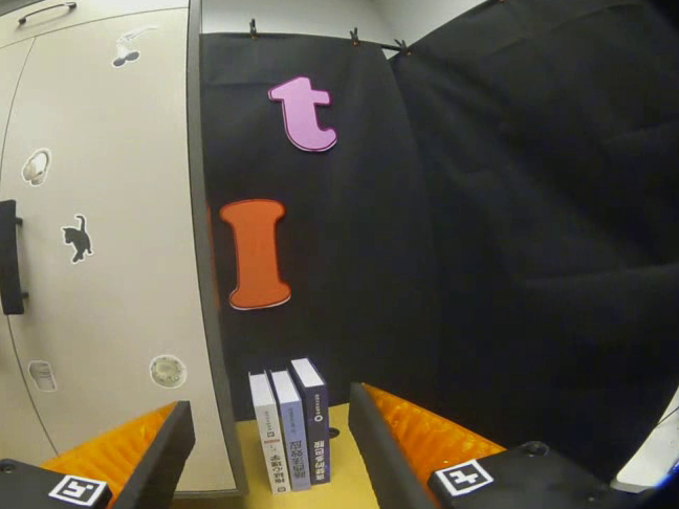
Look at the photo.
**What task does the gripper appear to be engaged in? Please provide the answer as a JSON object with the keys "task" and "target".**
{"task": "approaching or handling upright books", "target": "books"}

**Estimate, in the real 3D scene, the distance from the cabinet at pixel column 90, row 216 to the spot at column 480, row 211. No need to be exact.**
about 946 mm

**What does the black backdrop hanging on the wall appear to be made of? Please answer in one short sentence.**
The black backdrop appears to be made of fabric.

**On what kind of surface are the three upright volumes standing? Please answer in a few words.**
A flat yellow surface.

